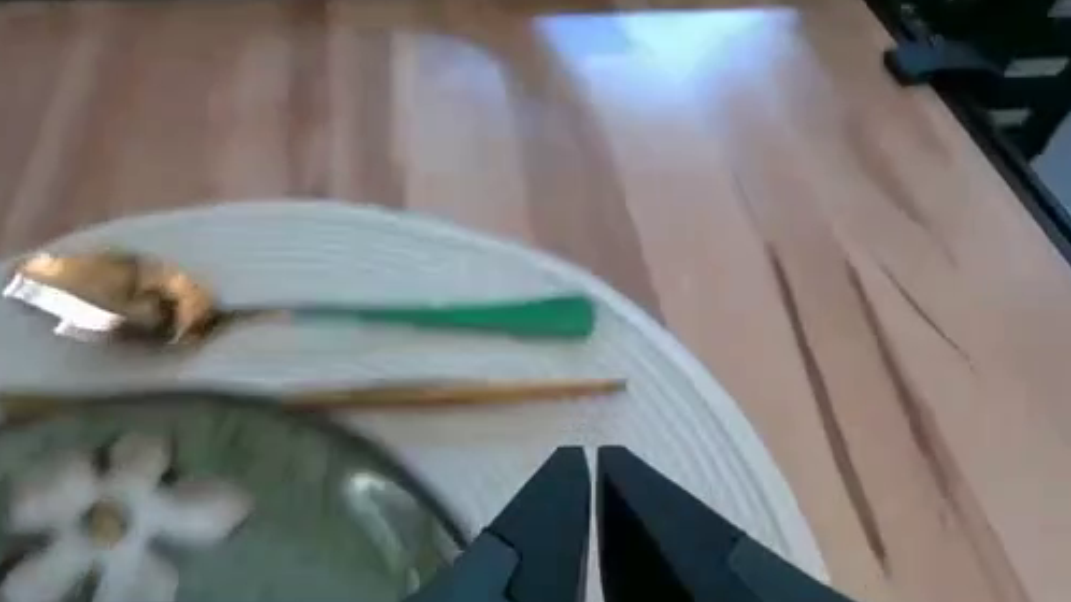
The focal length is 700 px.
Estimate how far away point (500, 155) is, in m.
0.347
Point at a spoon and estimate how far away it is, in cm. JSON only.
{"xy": [115, 295], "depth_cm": 24.9}
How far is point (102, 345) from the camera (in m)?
0.260
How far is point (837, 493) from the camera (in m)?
0.241
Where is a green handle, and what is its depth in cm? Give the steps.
Pixel: (545, 319)
Endpoints: (300, 317), (594, 317)
Apparent size = 594 - 300 = 294 px
Physical size ≈ 11.8 cm
Distance = focal length * physical size / apparent size = 700 * 11.8 / 294 = 28.1 cm
